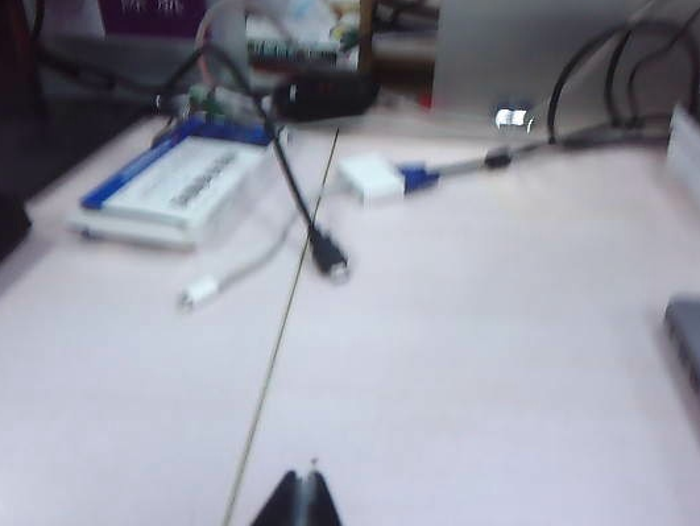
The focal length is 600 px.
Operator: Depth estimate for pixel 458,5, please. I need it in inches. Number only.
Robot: 23.0
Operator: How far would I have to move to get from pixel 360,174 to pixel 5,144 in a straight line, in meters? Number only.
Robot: 0.331
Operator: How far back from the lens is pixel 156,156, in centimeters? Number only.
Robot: 51.4
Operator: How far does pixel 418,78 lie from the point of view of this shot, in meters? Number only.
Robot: 0.697
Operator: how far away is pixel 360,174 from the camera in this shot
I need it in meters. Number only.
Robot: 0.511
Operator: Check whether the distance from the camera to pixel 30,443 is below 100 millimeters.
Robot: no
